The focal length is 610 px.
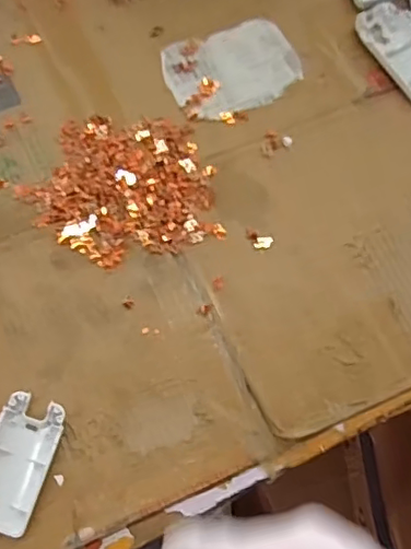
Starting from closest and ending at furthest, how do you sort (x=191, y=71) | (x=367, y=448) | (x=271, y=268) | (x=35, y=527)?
(x=35, y=527) → (x=271, y=268) → (x=191, y=71) → (x=367, y=448)

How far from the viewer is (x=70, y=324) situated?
1.477 feet

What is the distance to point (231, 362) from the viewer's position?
461 mm

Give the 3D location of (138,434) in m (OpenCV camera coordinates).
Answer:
(-0.049, 0.117, 0.429)

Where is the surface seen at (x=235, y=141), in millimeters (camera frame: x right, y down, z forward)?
(22, -107, 530)

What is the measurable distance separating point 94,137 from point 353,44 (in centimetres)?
24.7

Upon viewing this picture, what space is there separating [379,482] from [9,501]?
1.673 feet

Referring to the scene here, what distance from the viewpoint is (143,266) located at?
476 millimetres

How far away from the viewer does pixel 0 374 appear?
425 mm

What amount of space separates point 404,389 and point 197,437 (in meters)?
0.165

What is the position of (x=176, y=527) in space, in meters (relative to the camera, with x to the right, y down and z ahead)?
(-0.017, 0.156, 0.358)

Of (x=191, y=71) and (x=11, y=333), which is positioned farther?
(x=191, y=71)

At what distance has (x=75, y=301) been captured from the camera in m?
0.457

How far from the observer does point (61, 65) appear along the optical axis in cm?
53.0

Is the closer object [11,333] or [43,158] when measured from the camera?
[11,333]

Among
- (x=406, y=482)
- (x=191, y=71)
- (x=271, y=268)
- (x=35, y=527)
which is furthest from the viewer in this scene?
(x=406, y=482)

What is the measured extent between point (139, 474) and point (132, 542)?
48mm

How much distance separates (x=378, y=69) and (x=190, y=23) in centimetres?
16.7

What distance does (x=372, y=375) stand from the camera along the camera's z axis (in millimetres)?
481

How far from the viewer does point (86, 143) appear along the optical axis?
0.501 metres

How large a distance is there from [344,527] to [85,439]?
18.7 centimetres

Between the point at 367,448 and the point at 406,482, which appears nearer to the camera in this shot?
the point at 406,482

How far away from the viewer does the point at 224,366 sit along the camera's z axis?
45.9 cm
